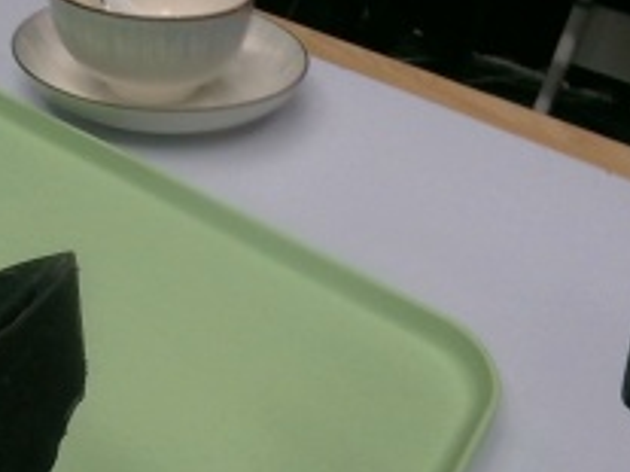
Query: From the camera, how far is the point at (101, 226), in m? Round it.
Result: About 0.31 meters
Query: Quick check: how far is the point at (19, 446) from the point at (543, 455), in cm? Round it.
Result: About 22 centimeters
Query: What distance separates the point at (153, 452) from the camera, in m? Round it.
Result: About 0.22 meters
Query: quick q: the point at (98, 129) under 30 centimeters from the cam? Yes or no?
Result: No
